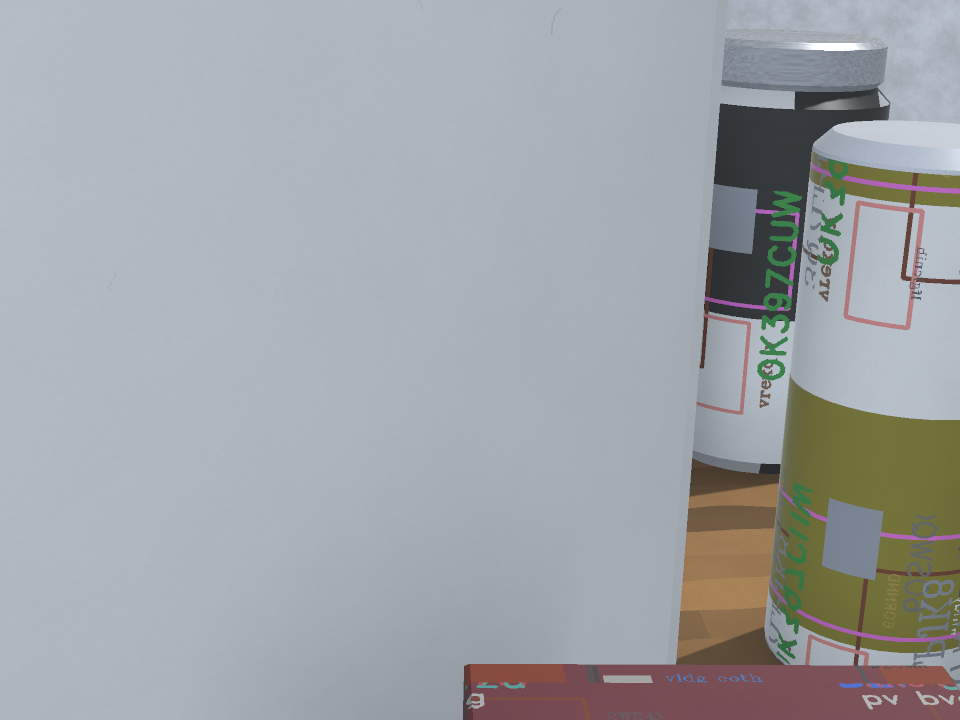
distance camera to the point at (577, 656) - 24.7 centimetres.
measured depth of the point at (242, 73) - 17.5 centimetres.
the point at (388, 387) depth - 20.3 centimetres.
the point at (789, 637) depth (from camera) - 33.7 centimetres.
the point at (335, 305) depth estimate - 19.3 centimetres.
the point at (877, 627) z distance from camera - 32.0 centimetres.
